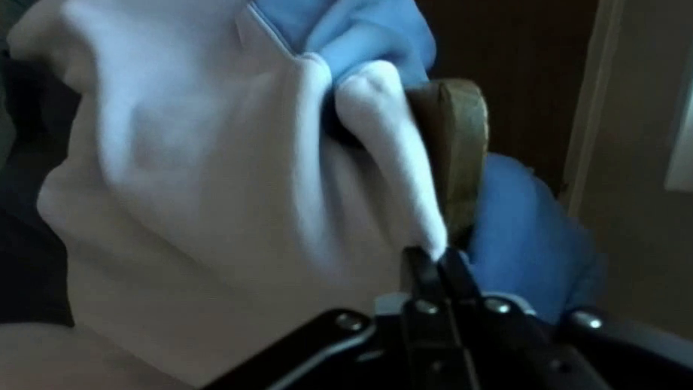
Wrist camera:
Please tell me the depth of the wooden backrest near [463, 147] as seen from the camera. Answer in a sentence.
=> The z-distance from the camera to the wooden backrest near [463, 147] is 0.205m.
is the point at [71, 331] closer than 0.67m to the camera
Answer yes or no.
=> yes
Which is farther from the spot the photo was taken from, the point at [116, 22] or the point at [684, 330]? Answer in a sentence.
=> Given the point at [116, 22] and the point at [684, 330], the farther one from the lens is the point at [684, 330].
What's the distance from my viewpoint to the point at [383, 268]? Tell me briefly.
=> The depth of the point at [383, 268] is 0.206m.
Looking at this photo, what's the depth of the point at [177, 330]? Answer in a sentence.
=> The distance from the camera to the point at [177, 330] is 0.371m.
What distance separates the point at [116, 22] from the wooden backrest near [463, 147]? Answer in a sentence.
=> Measured in 3D, the distance from the point at [116, 22] to the wooden backrest near [463, 147] is 0.338m.
Which is nearest the camera out of the point at [92, 190] and the point at [515, 124]? Answer in a sentence.
=> When the point at [92, 190] and the point at [515, 124] are compared by distance to the camera, the closer is the point at [92, 190].
Estimate the true distance between the point at [177, 330] and the point at [92, 190]. Answer in a sentence.
=> The distance separating the point at [177, 330] and the point at [92, 190] is roughly 0.139m.
